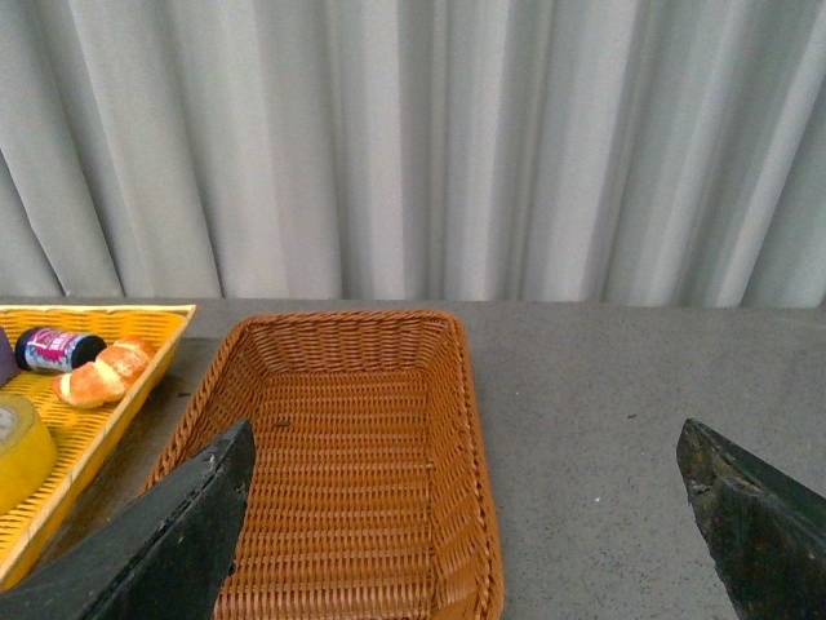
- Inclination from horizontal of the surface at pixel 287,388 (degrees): 1
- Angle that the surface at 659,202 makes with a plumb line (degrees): 2
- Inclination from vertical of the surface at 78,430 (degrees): 88
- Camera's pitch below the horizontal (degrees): 29
